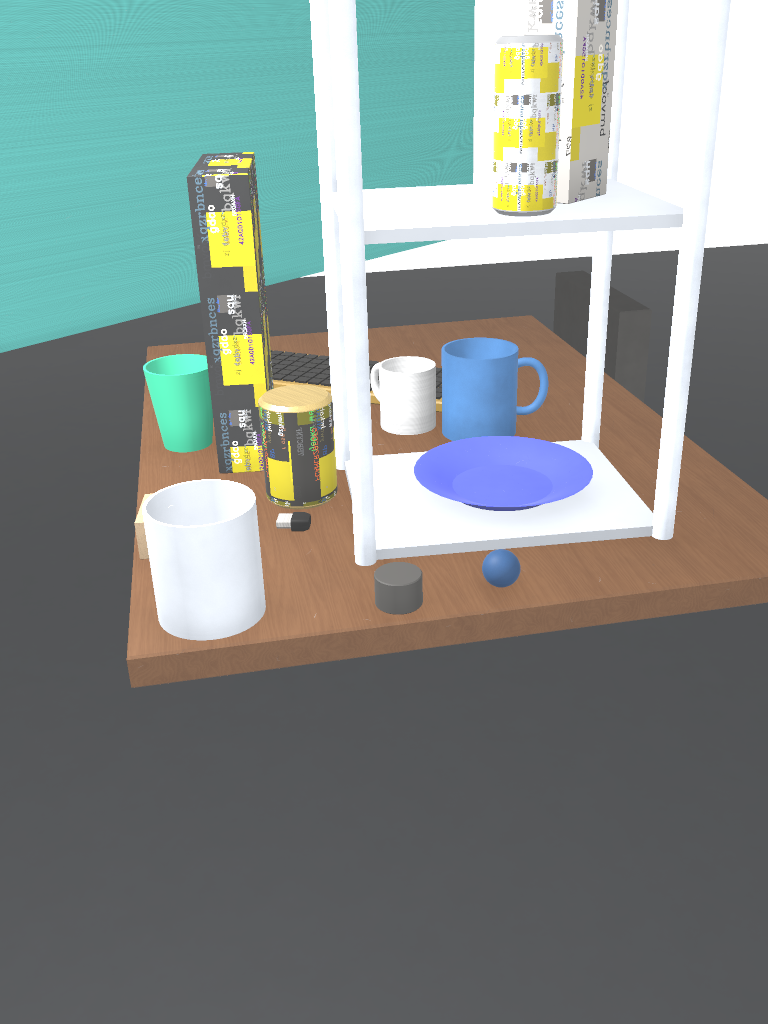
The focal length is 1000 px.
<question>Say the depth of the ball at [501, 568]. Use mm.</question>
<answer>The ball at [501, 568] sits about 845 millimetres away.</answer>
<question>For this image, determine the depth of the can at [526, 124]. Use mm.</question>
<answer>That's 789 millimetres.</answer>
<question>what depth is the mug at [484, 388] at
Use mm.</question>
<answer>1126 millimetres or so.</answer>
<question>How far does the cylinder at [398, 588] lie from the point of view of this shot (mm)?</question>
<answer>The cylinder at [398, 588] sits about 817 millimetres away.</answer>
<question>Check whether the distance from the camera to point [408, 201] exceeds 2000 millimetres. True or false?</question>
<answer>False</answer>
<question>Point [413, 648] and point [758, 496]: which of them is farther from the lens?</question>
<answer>point [758, 496]</answer>
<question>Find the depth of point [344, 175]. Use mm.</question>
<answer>Roughly 759 millimetres from the viewpoint.</answer>
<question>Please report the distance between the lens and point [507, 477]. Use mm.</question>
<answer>Point [507, 477] sits about 1036 millimetres away.</answer>
